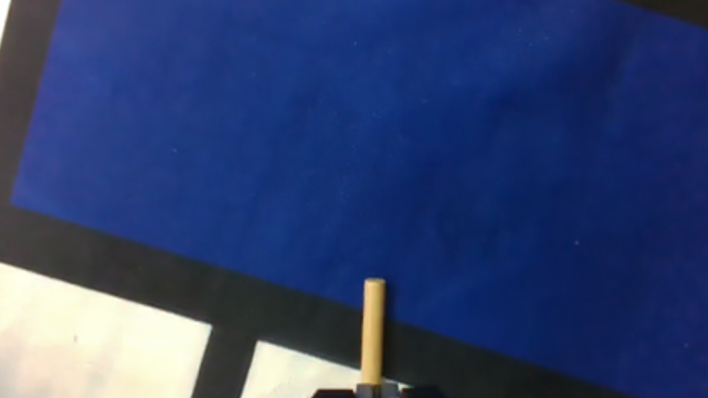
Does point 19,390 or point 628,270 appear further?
point 19,390

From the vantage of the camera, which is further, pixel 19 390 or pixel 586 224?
pixel 19 390

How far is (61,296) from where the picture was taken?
13.32 inches

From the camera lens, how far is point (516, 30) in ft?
1.032

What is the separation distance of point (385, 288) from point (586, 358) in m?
0.092

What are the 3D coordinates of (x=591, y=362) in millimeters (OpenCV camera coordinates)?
(103, 71, 325)

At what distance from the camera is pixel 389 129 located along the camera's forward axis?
1.057ft

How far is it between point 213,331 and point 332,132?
102mm

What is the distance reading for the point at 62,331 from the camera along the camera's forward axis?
0.340 meters

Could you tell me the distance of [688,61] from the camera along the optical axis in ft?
1.021

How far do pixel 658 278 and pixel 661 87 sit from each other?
81 mm

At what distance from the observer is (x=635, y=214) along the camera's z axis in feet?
1.045

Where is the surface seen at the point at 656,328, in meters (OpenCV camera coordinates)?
(0.131, 0.056, 0.322)

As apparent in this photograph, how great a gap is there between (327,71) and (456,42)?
0.184 ft

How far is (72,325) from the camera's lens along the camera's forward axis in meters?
0.339

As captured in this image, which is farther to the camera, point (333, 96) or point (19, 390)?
point (19, 390)

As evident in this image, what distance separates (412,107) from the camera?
1.052 ft

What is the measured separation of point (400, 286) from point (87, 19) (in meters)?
0.175

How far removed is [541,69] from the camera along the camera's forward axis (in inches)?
12.42

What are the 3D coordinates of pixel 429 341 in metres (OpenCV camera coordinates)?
(0.033, 0.062, 0.329)

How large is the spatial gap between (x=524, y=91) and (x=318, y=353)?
144 millimetres
